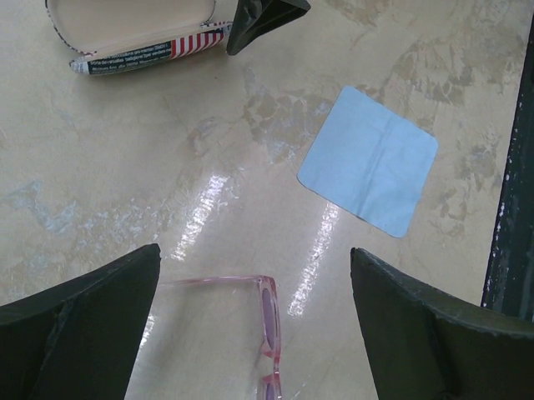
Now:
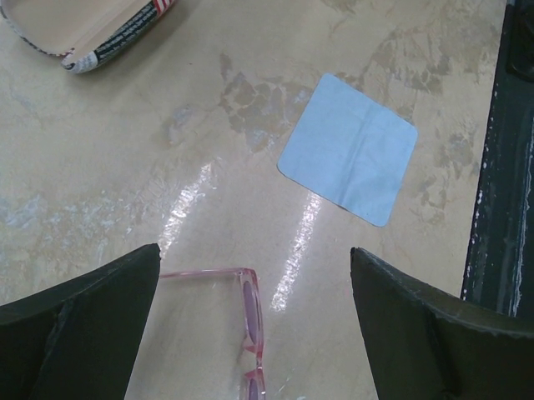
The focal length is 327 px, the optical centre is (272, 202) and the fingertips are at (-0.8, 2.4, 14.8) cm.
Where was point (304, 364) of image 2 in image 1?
[319, 371]
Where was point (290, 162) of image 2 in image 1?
[310, 172]
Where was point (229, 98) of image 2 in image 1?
[252, 111]
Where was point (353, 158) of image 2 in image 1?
[372, 170]
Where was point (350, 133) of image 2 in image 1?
[369, 145]
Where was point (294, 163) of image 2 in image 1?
[313, 174]
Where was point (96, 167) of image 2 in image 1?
[126, 177]
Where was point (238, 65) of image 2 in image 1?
[261, 79]
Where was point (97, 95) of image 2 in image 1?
[128, 108]
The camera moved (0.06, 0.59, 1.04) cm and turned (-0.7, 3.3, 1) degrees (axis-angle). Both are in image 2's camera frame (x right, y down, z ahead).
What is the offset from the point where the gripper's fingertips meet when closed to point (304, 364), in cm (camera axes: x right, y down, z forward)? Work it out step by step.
Match in image 1: (319, 371)
Lens distortion: small
Corrected for the turn = (319, 371) rotated by (0.7, -3.3, -1) degrees = (303, 364)
Parallax in x = 303 - 304 = -1 px, too small to triangulate
Estimated depth ≈ 29.0 cm
Right of the camera = (x - centre x) · depth / focal length = (304 - 272) · 29.0 / 327 = 2.8 cm
Down from the camera = (y - centre y) · depth / focal length = (364 - 202) · 29.0 / 327 = 14.4 cm
From the fingertips = (right, down, depth) - fingertips = (2.8, 14.4, 29.0) - (-0.8, 2.4, 14.8) = (3.6, 12.0, 14.2) cm
Between the fingers? no
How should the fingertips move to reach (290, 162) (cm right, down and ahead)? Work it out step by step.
Match in image 1: (310, 172)
Lens distortion: small
Corrected for the turn = (310, 172) rotated by (0.7, -3.3, -1) degrees = (290, 168)
Parallax in y = 168 - 162 = 6 px, too small to triangulate
Estimated depth ≈ 33.5 cm
Right of the camera = (x - centre x) · depth / focal length = (290 - 272) · 33.5 / 327 = 1.8 cm
Down from the camera = (y - centre y) · depth / focal length = (162 - 202) · 33.5 / 327 = -4.1 cm
From the fingertips = (right, down, depth) - fingertips = (1.8, -4.1, 33.5) - (-0.8, 2.4, 14.8) = (2.6, -6.5, 18.7) cm
Between the fingers? no
